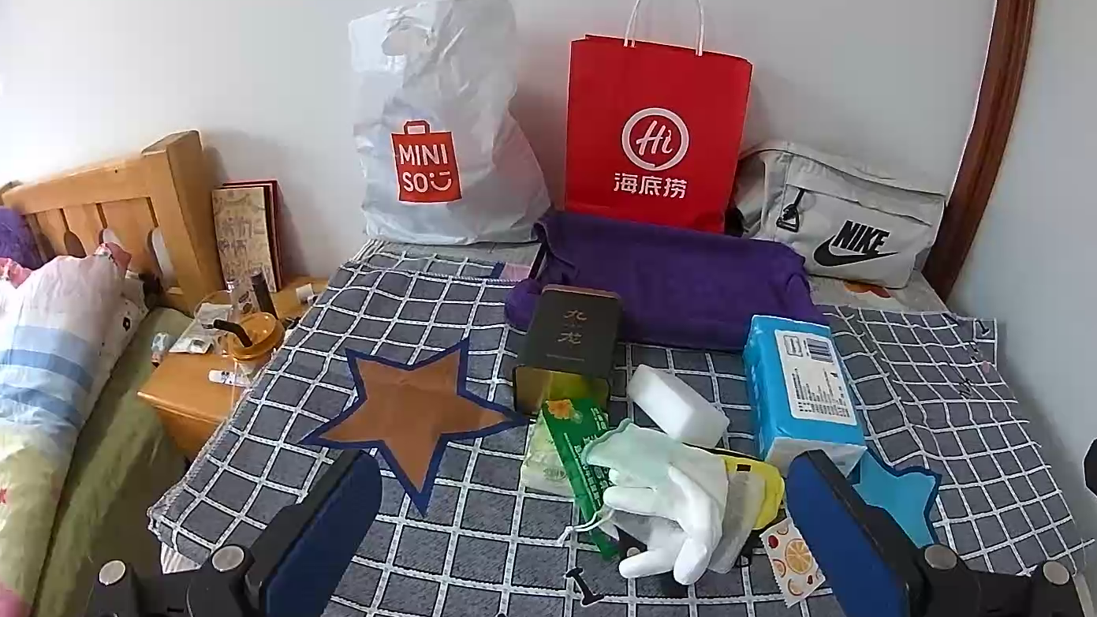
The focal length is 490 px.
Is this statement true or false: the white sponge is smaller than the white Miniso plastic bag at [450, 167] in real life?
true

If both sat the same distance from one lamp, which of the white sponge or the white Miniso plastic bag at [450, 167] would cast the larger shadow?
the white Miniso plastic bag

